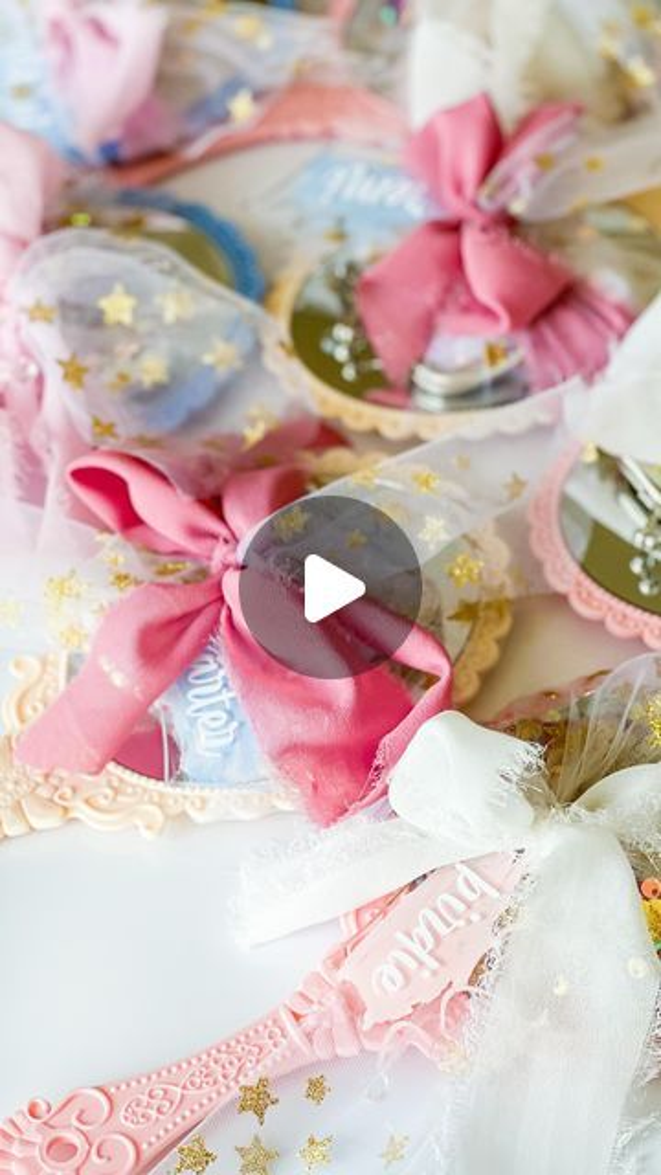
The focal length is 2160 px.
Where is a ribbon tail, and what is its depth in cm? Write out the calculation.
Pixel: (123, 676)
Endpoints: (41, 770), (206, 581)
Size in the image = √((206 - 41)² + (770 - 581)²) = 251 px
True size ≈ 6.8 cm
Depth = focal length × true size / size in the image = 2160 × 6.8 / 251 = 58.5 cm
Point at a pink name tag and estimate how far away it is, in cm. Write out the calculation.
Pixel: (432, 937)
Endpoints: (364, 1019), (520, 856)
Size in the image = √((520 - 364)² + (1019 - 856)²) = 226 px
True size ≈ 5.7 cm
Depth = focal length × true size / size in the image = 2160 × 5.7 / 226 = 54.5 cm
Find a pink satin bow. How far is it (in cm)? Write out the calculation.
Pixel: (191, 614)
Endpoints: (70, 481), (390, 768)
Size in the image = √((390 - 70)² + (768 - 481)²) = 430 px
True size ≈ 11.6 cm
Depth = focal length × true size / size in the image = 2160 × 11.6 / 430 = 58.3 cm
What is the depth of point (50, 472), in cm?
64.0
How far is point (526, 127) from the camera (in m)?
0.726
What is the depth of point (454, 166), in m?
0.714
